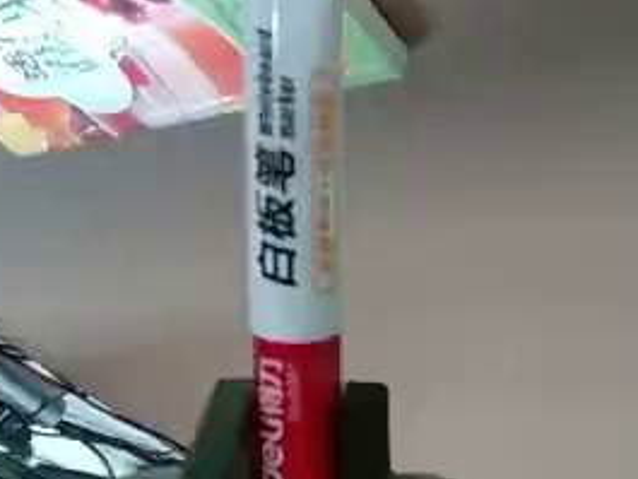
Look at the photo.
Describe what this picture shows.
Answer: A white and red whiteboard marker is held upright between two dark gripper fingers over a plain greyish-brown surface, with a colourful printed item at the top left and a shiny black and silver object at the bottom left.
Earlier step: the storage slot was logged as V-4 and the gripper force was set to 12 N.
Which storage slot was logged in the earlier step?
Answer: V-4
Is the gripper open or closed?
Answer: Closed on an object
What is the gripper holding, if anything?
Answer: A whiteboard marker
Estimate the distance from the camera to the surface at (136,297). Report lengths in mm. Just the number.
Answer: 638
